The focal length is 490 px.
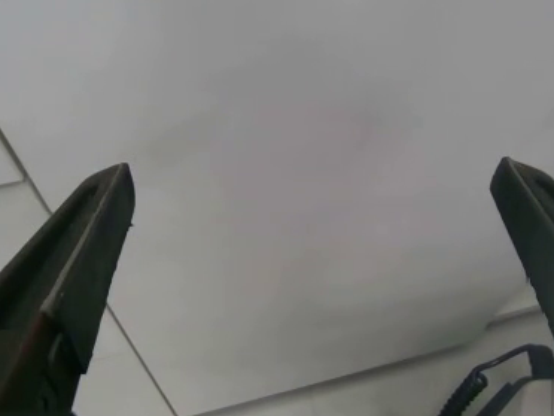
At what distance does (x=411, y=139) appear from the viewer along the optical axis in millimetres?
250

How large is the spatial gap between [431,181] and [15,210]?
21.9 cm

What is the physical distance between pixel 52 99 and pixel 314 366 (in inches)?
16.53

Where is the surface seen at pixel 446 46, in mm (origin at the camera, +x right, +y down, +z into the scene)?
(72, -68, 204)

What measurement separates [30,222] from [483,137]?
0.769 feet

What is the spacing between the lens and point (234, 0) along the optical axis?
0.533 feet

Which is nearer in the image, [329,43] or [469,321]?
[329,43]

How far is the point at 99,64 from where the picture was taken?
169 mm

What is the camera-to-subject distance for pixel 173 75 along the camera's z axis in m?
0.18

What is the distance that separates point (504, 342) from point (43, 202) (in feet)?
2.30

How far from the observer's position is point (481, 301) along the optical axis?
498mm

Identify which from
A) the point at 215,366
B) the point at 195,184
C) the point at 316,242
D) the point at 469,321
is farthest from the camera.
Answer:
the point at 469,321

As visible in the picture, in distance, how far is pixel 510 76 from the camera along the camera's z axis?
23.0 cm

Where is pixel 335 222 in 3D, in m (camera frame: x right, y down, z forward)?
(0.036, 0.009, 0.295)

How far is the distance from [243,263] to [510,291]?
0.33 m

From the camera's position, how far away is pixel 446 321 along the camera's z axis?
0.52m

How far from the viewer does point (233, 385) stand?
50.4 centimetres

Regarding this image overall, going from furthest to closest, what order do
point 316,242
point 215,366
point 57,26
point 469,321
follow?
point 469,321 → point 215,366 → point 316,242 → point 57,26

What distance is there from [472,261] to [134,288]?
0.893ft

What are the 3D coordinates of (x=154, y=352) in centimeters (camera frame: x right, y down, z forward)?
(-9.6, 11.3, 38.3)

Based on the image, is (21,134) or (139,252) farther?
(139,252)

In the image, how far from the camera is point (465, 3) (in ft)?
0.62

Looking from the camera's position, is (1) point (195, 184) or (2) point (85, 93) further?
(1) point (195, 184)
